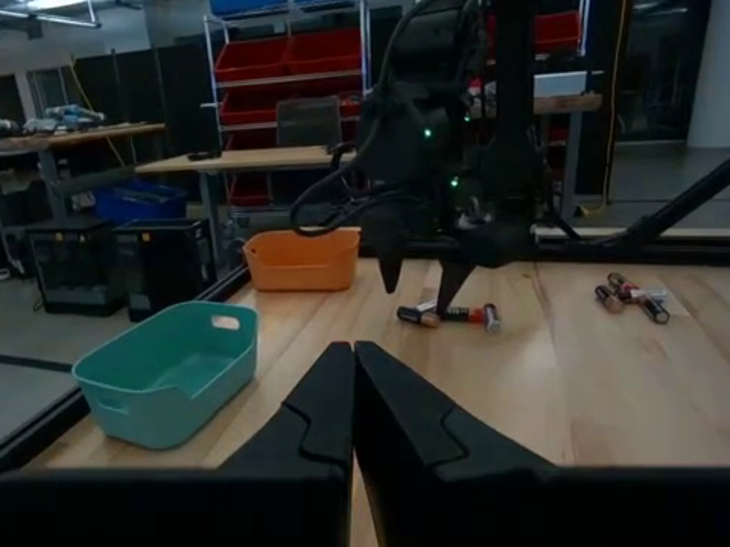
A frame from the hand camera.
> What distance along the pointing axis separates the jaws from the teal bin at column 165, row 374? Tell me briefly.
Close to 0.315 metres.
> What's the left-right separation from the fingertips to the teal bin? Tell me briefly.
Roughly 0.145 metres to the left for the teal bin.
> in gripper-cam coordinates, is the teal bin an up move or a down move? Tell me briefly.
Down from the camera's view.
